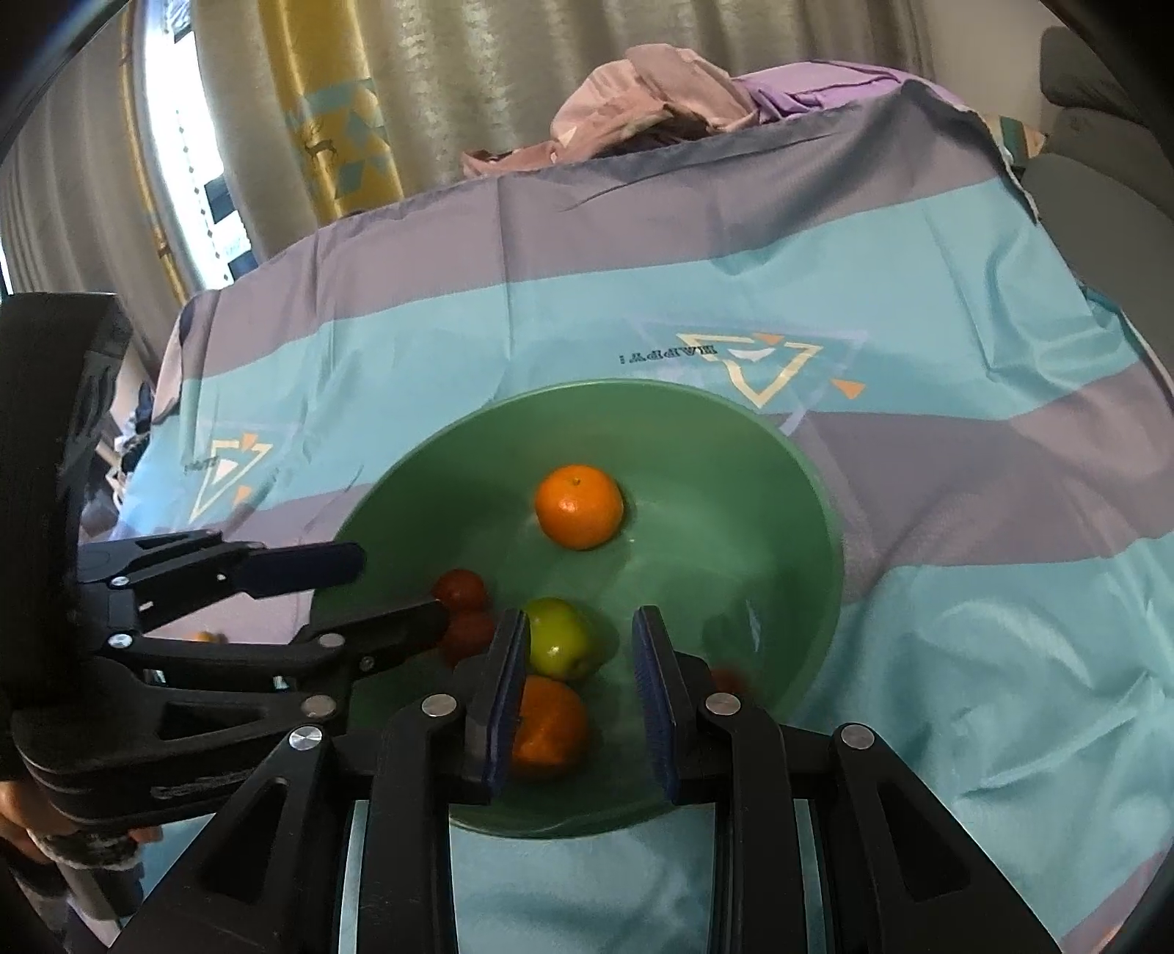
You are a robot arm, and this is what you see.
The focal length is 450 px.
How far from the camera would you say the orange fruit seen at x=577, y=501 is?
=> 9.0 inches
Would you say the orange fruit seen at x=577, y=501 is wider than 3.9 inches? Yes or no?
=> No
